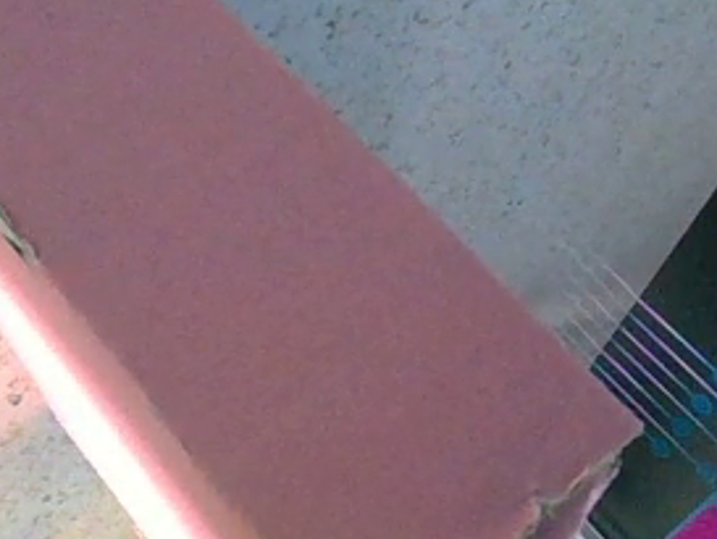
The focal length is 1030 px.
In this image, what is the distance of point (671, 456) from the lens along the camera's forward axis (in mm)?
827

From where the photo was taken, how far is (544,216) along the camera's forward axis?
46.8cm

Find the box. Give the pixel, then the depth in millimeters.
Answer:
[145, 185], 91 millimeters

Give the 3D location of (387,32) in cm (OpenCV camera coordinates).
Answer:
(0.8, -6.1, 26.5)

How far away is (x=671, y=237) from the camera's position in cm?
68.6

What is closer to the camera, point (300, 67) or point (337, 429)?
point (337, 429)

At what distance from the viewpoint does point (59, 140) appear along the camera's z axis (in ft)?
0.303

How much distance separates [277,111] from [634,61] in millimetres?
329

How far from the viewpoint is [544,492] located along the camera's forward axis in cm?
7.9

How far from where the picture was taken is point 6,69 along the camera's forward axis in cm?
9.6

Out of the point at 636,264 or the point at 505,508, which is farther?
the point at 636,264

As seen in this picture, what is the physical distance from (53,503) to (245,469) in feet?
0.928

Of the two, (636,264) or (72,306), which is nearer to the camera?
(72,306)

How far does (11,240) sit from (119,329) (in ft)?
0.047

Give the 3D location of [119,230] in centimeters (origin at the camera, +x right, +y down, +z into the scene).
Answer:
(-2.1, -0.3, 8.9)

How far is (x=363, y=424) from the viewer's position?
0.082m

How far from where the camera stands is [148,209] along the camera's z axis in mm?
90

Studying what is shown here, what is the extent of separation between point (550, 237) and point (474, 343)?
0.419 m
